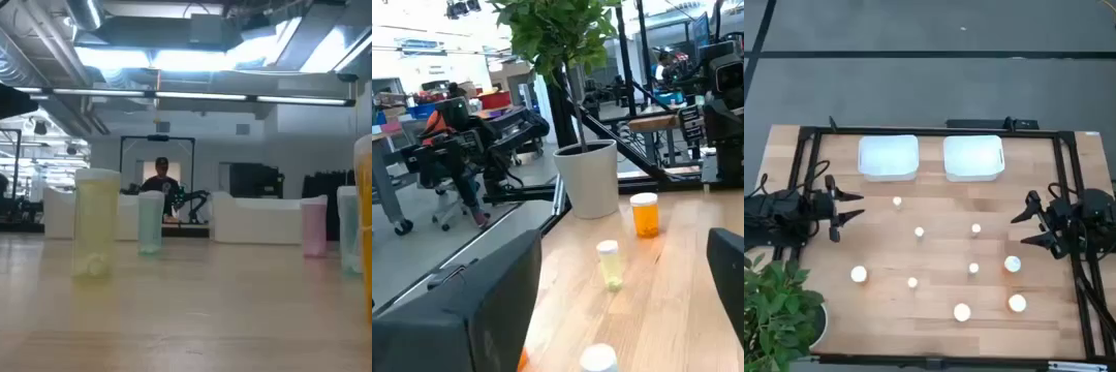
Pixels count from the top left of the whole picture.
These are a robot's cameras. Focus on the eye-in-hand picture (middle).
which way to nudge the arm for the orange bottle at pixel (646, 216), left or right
Right
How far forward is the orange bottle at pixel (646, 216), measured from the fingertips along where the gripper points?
Around 39.4 cm
